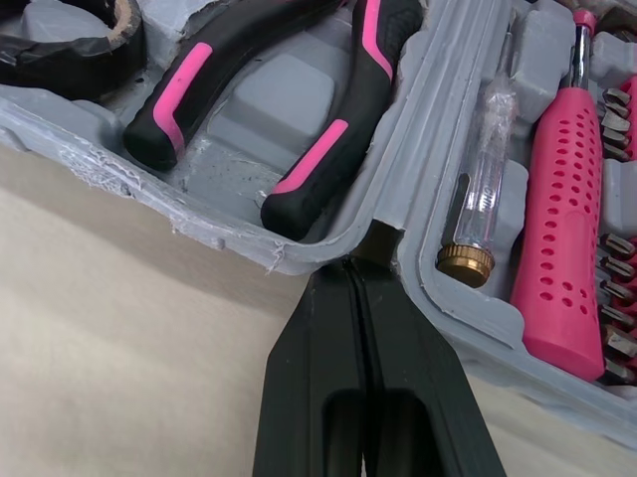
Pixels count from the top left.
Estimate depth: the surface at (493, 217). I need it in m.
It's about 0.099 m away.
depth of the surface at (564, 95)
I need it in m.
Estimated at 0.130 m.
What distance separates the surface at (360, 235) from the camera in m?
About 0.081 m.
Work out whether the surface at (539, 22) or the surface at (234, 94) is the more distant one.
The surface at (539, 22), I'd say.
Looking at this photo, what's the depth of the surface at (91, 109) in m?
It's roughly 0.085 m from the lens.
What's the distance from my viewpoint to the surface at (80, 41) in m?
Depth: 0.086 m.
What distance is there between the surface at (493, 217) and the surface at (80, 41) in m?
It comes to 0.106 m.
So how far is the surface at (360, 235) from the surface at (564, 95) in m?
Somewhere around 0.101 m.
